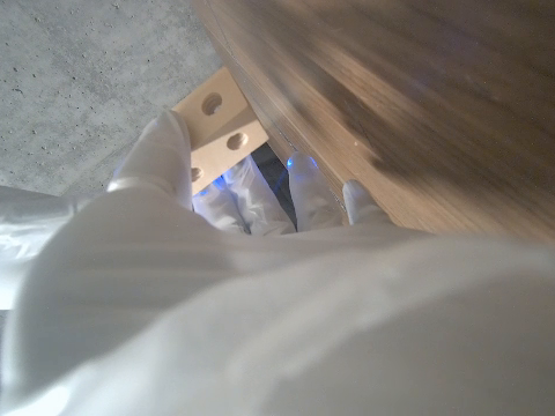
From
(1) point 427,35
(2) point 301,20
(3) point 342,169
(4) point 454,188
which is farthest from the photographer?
(3) point 342,169

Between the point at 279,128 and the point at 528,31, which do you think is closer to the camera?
the point at 528,31

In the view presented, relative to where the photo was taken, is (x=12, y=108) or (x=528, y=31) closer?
(x=528, y=31)

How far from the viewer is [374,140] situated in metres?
0.182

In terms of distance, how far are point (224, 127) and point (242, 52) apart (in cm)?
33.5

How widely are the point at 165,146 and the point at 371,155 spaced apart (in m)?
0.153

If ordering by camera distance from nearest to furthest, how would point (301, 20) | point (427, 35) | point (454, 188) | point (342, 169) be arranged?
point (427, 35) → point (454, 188) → point (301, 20) → point (342, 169)

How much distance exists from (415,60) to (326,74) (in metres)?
0.090

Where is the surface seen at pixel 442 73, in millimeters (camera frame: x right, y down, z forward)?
(64, -48, 103)

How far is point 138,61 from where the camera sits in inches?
24.49

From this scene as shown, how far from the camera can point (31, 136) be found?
1.989 feet

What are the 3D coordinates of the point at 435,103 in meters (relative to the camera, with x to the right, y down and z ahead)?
(0.069, -0.042, 0.114)

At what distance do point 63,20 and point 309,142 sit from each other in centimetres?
56.6

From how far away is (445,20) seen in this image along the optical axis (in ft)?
0.295

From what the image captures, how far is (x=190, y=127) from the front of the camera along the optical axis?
0.395 ft

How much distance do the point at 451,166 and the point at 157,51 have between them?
70.9cm

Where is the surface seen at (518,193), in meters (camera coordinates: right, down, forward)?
(0.094, -0.005, 0.102)

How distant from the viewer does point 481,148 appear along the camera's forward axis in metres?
0.106

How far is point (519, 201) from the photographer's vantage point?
0.339 feet

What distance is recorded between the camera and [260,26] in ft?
0.839

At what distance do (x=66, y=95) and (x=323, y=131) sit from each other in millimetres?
644

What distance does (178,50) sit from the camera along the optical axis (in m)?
0.650

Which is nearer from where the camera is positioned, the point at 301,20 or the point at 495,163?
the point at 495,163
